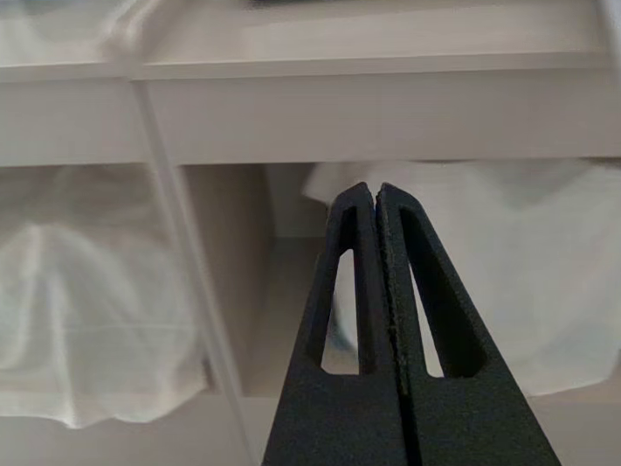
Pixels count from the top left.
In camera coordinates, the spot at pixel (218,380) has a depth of 30.4 inches.
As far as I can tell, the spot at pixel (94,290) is 31.1 inches from the camera.
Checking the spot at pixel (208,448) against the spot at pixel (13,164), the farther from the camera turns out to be the spot at pixel (208,448).
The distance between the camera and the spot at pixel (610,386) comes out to 29.9 inches.
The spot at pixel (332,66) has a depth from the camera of 18.0 inches.
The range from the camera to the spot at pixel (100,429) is 34.4 inches.
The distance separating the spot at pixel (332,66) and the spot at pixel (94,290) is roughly 20.0 inches.
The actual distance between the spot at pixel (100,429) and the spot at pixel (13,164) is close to 19.1 inches.
